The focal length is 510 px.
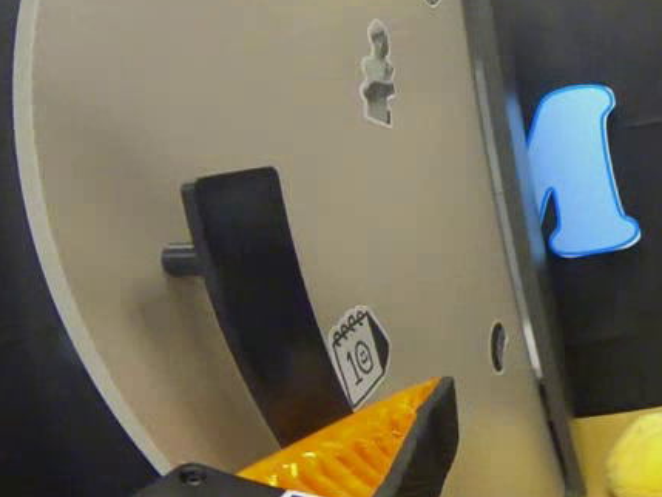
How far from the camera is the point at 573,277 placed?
2.582 ft

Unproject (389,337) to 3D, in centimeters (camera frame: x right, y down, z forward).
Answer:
(2.9, 5.3, 26.8)

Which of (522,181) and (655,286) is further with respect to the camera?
(655,286)

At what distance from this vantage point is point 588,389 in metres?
0.83

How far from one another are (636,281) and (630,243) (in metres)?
0.09

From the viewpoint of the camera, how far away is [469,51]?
1.240 ft

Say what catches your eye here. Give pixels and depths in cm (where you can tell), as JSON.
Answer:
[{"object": "black handle", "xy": [256, 290]}, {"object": "shoe cabinet door", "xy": [256, 121]}, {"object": "yellow fluffy shoe", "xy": [655, 460], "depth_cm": 48.4}]

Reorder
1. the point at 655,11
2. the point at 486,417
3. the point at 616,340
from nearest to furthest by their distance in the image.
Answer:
the point at 486,417 → the point at 655,11 → the point at 616,340

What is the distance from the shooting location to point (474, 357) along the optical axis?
0.35 m

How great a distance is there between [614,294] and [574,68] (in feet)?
1.50

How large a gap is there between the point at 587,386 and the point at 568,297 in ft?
0.71

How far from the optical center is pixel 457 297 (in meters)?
0.34

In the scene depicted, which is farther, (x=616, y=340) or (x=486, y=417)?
(x=616, y=340)

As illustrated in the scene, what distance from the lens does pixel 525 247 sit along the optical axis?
0.41m

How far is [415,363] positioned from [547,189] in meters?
0.58

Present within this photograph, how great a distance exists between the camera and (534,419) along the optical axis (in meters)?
0.43

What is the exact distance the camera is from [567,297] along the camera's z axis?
2.627 ft

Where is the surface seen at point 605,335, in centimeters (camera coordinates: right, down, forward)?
(47.0, 19.1, 79.2)
